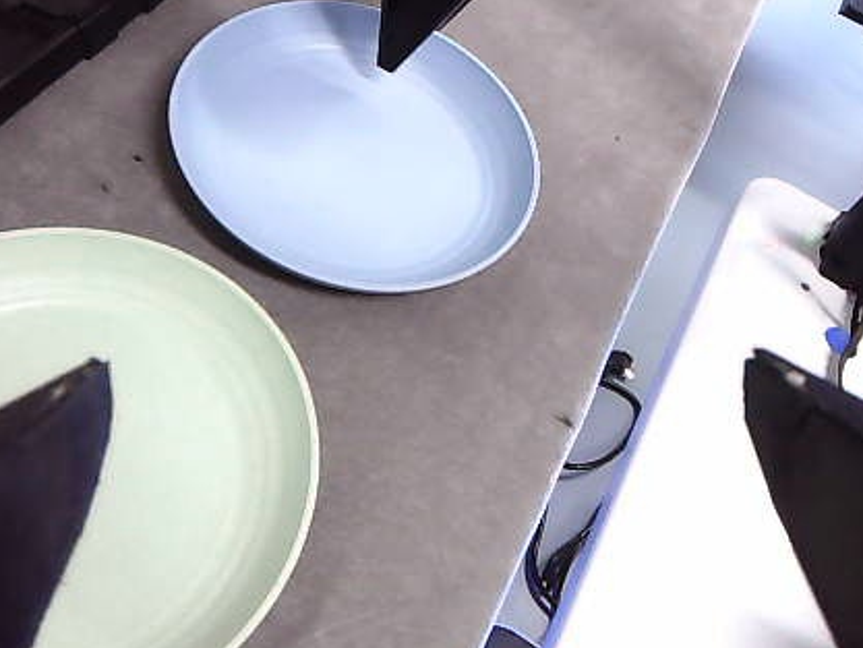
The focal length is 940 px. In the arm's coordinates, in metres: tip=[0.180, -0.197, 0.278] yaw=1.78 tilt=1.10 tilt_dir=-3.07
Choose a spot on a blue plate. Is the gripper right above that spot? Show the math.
Blue plate: pixel (350, 156)
Going straight down, the gripper lands: below the picture
Gap right in the picture ≈ 0.021 m
Gap up in the picture ≈ 0.288 m
Picture right, in the arm's axes = (cos(yaw), sin(yaw)) = (cos(1.78), sin(1.78)) = (-0.208, 0.978)
Picture up, in the arm's axes = (-sin(yaw), cos(yaw)) = (-0.978, -0.208)
Move = gap right × picture right + gap up × picture up = 0.021 × (-0.208, 0.978) + 0.288 × (-0.978, -0.208) = (-0.286, -0.039) m
New position = tip + move = (0.180, -0.197) + (-0.286, -0.039) = (-0.106, -0.236) m
Length of the move = √((-0.286)² + (-0.039)²) = 0.289 m
Lined up (within 0.02 m)? 0.289 ≥ 0.02, so no
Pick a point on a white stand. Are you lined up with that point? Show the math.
White stand: pixel (725, 381)
Going straight down, the gripper lands: below the picture
Gap right in the picture ≈ 0.226 m
Gap up in the picture ≈ 0.182 m
Picture right, in the arm's axes = (cos(yaw), sin(yaw)) = (cos(1.78), sin(1.78)) = (-0.208, 0.978)
Picture up, in the arm's axes = (-sin(yaw), cos(yaw)) = (-0.978, -0.208)
Move = gap right × picture right + gap up × picture up = 0.226 × (-0.208, 0.978) + 0.182 × (-0.978, -0.208) = (-0.225, 0.183) m
New position = tip + move = (0.180, -0.197) + (-0.225, 0.183) = (-0.045, -0.014) m
Length of the move = √((-0.225)² + 0.183²) = 0.290 m
Lined up (within 0.02 m)? 0.290 ≥ 0.02, so no
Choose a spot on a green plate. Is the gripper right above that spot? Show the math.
Green plate: pixel (166, 381)
Going straight down, the gripper lands: below the picture
Gap right in the picture ≈ -0.051 m
Gap up in the picture ≈ 0.139 m
Picture right, in the arm's axes = (cos(yaw), sin(yaw)) = (cos(1.78), sin(1.78)) = (-0.208, 0.978)
Picture up, in the arm's axes = (-sin(yaw), cos(yaw)) = (-0.978, -0.208)
Move = gap right × picture right + gap up × picture up = -0.051 × (-0.208, 0.978) + 0.139 × (-0.978, -0.208) = (-0.125, -0.079) m
New position = tip + move = (0.180, -0.197) + (-0.125, -0.079) = (0.055, -0.276) m
Length of the move = √((-0.125)² + (-0.079)²) = 0.148 m
Lined up (within 0.02 m)? 0.148 ≥ 0.02, so no
